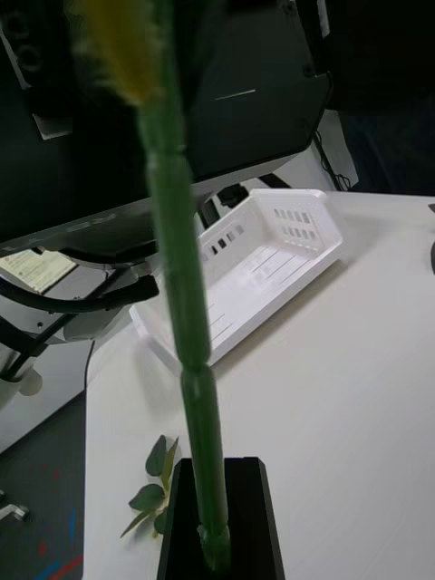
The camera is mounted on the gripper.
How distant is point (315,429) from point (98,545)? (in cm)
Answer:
About 30.0 centimetres, straight-line.
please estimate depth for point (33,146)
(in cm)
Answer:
Looks like 7.5 centimetres.
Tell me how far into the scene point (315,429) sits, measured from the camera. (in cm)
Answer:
Maybe 38.2 centimetres.
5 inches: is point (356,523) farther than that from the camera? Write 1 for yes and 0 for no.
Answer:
1
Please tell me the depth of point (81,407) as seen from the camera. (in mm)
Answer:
2277 millimetres, roughly.
